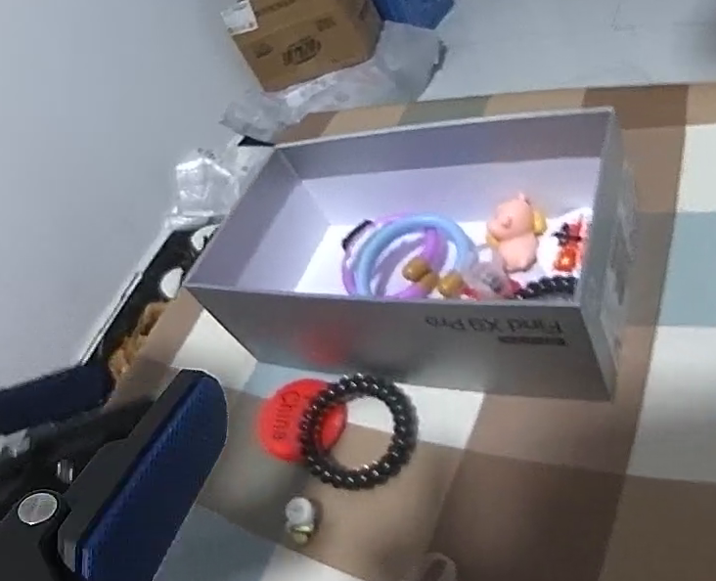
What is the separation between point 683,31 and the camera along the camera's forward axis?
0.97 m

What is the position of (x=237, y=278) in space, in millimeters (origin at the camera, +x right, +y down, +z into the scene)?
(-61, -5, 303)

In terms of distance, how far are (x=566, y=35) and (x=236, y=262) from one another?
110.6 cm

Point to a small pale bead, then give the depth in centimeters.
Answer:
(300, 517), 23.4 centimeters

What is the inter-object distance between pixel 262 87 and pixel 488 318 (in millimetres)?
1209

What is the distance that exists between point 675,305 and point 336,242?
0.19 meters

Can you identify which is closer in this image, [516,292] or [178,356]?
[516,292]

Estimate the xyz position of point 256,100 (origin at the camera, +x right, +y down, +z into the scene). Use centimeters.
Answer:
(-22.7, -39.7, 124.0)

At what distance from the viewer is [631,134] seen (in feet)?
0.95

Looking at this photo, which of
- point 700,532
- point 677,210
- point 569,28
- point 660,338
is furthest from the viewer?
point 569,28

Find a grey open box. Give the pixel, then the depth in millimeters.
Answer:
[425, 335], 218 millimeters

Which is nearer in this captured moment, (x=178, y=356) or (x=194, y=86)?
(x=178, y=356)

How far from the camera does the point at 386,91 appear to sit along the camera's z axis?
45.81 inches

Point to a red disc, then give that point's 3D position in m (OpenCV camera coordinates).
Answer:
(284, 418), at (-0.035, 0.059, 0.274)

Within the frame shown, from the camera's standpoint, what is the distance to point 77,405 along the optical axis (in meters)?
0.24

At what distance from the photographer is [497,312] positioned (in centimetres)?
18.7

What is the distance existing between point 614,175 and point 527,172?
0.184 ft

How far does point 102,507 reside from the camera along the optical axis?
75mm

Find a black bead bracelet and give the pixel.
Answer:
(362, 432)

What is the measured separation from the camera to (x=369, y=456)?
0.25 metres

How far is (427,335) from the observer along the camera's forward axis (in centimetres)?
21.7
